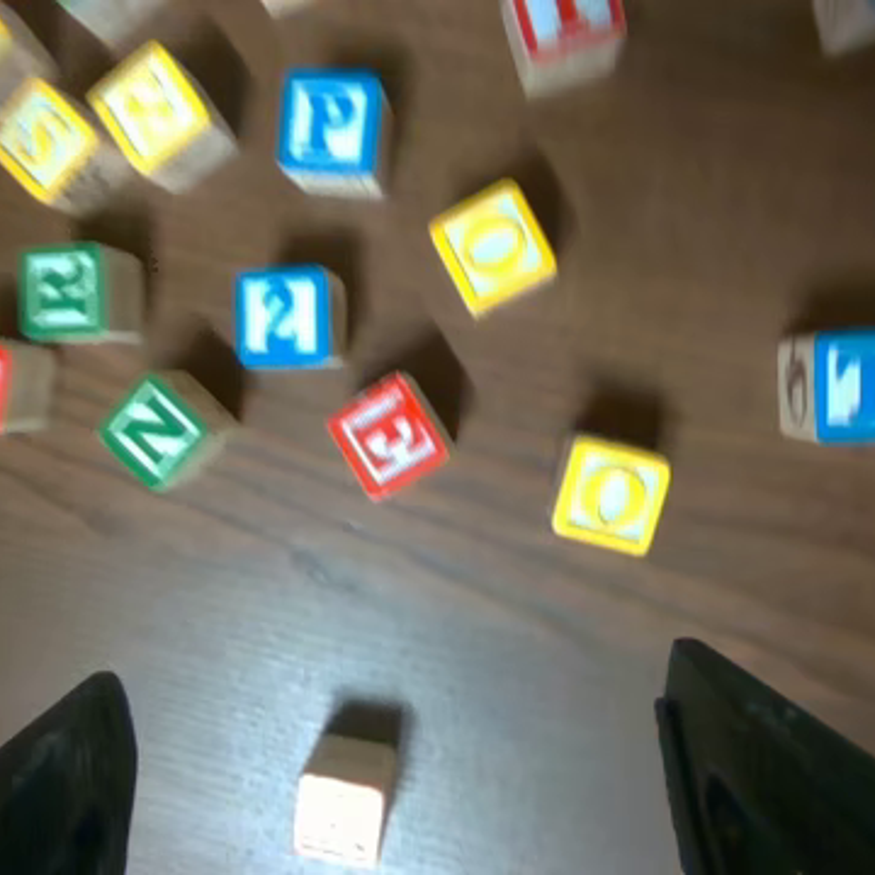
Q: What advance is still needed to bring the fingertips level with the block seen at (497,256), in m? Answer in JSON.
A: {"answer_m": 0.169}
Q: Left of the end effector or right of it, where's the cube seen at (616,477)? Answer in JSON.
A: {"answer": "right"}
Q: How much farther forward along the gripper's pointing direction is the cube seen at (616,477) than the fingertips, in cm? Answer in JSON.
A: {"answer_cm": 14.0}
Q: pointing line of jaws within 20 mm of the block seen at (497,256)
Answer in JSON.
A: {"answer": false}
